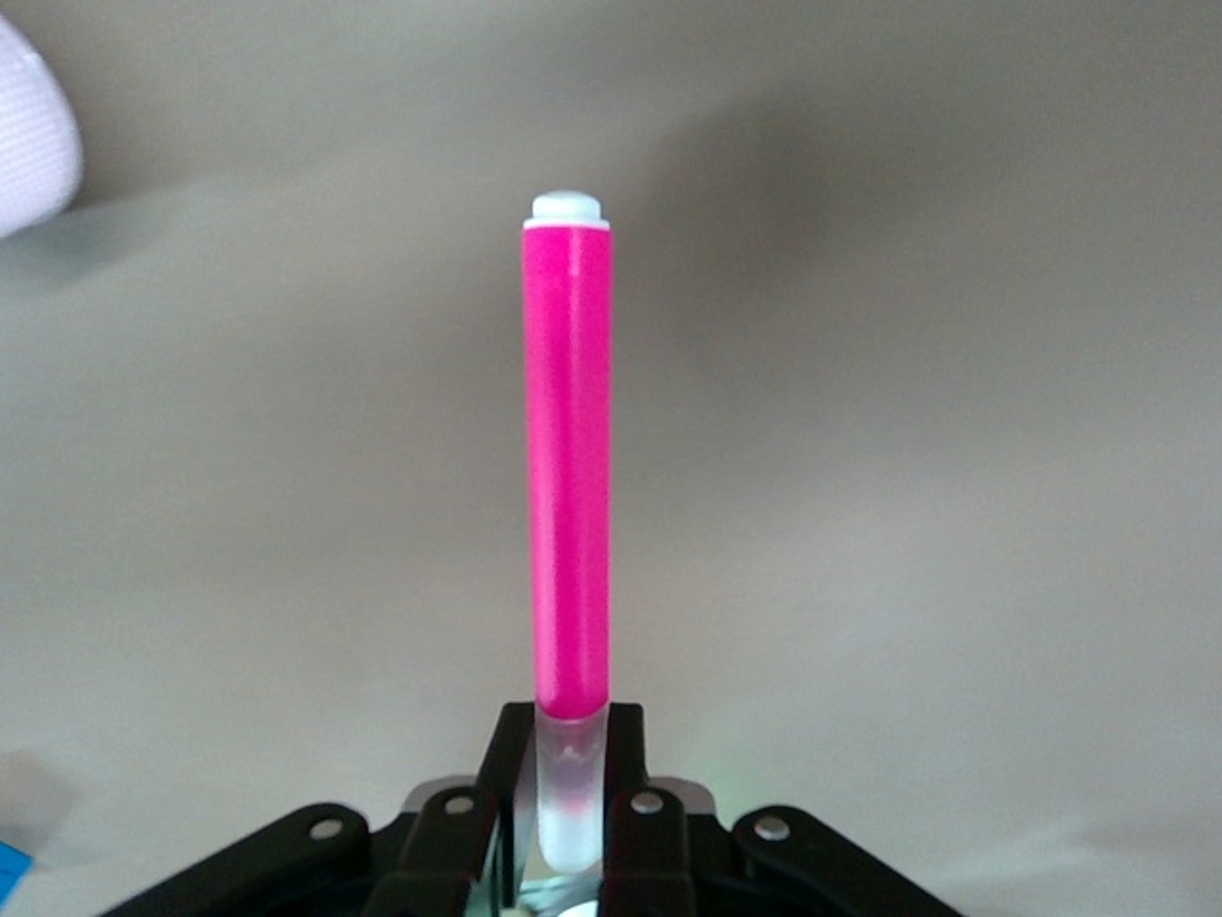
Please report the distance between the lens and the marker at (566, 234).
approx. 12.3 centimeters
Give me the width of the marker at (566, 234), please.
approx. 1.5 centimeters
